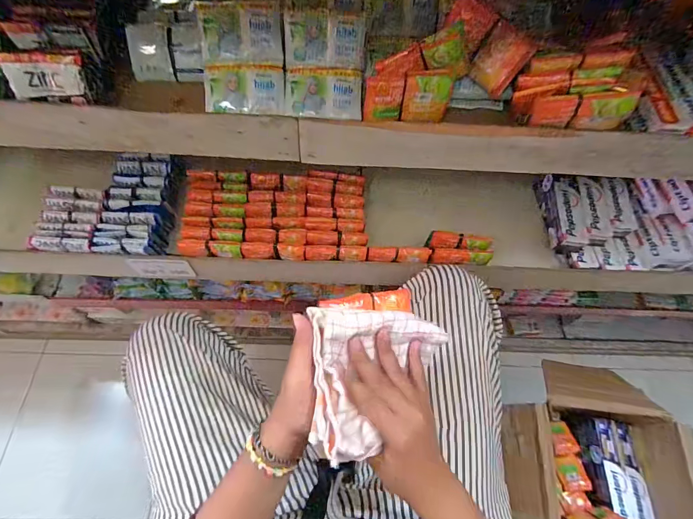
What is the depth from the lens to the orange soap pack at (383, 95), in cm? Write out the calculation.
Edge pixels: (383, 75), (383, 121)
Actual span across the view ≈ 5.4 cm
Apparent span = 121 - 75 = 46 px
Focal length ≈ 360 px
Depth = focal length · actual span / apparent span = 360 · 5.4 / 46 = 42.3 cm
